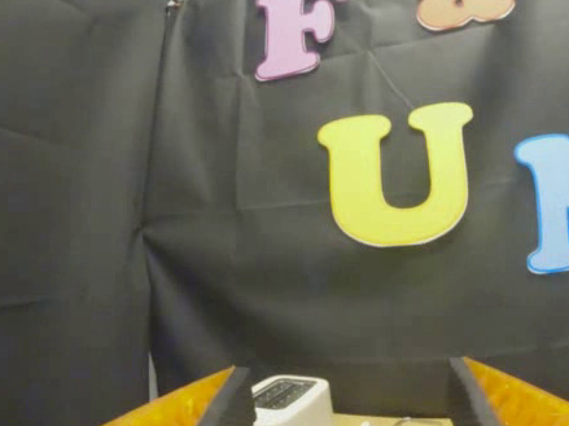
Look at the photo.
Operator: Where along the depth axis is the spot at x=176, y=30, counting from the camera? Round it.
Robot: The spot at x=176, y=30 appears at a camera distance of 130 centimetres.
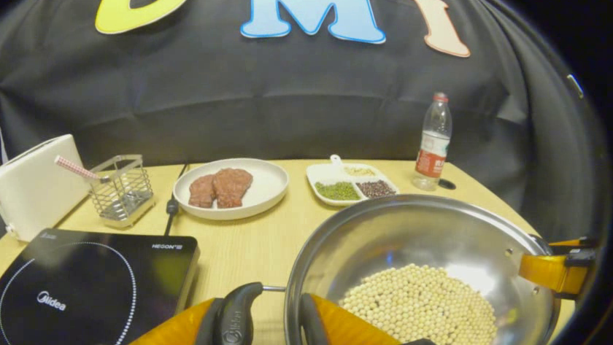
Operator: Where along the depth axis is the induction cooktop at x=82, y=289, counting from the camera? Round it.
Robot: The induction cooktop at x=82, y=289 appears at a camera distance of 12 centimetres.
